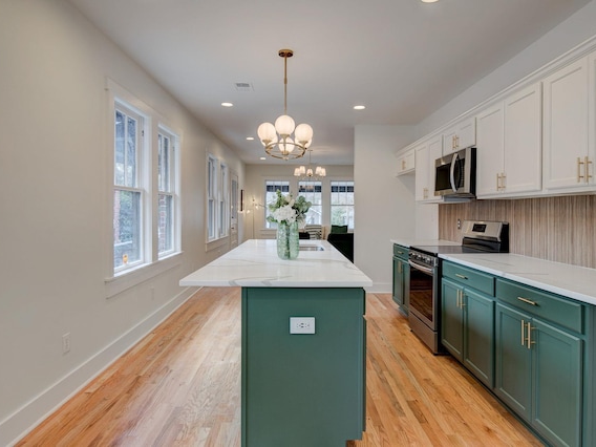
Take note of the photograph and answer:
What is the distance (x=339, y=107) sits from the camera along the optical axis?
502 cm

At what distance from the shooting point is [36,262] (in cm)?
230

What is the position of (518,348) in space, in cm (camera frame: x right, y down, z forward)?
(127, 72, 213)

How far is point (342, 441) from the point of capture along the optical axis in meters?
1.90

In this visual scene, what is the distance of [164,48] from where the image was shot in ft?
10.7

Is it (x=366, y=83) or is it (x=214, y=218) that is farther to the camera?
(x=214, y=218)

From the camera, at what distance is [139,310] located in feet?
12.3

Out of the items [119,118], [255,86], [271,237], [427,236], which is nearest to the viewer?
[119,118]

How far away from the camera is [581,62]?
2.08 metres

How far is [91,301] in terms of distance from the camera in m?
2.89

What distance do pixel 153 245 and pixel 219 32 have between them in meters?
2.25

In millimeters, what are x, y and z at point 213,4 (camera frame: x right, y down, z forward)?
(-578, -1500, 2571)

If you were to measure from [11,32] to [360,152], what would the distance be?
4.65m

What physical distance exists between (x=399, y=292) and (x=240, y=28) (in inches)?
128

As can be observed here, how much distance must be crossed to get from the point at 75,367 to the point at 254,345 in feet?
5.17

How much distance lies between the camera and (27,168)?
87.5 inches

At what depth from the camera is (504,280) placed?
2.29m

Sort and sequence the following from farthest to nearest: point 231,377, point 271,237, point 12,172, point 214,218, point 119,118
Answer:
point 271,237 → point 214,218 → point 119,118 → point 231,377 → point 12,172

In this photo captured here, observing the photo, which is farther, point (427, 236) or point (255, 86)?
point (427, 236)

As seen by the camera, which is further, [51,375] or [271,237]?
[271,237]

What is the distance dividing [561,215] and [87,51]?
12.1ft

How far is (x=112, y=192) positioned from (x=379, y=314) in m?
3.31

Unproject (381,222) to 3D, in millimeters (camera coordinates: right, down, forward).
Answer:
(1335, -8, 5935)
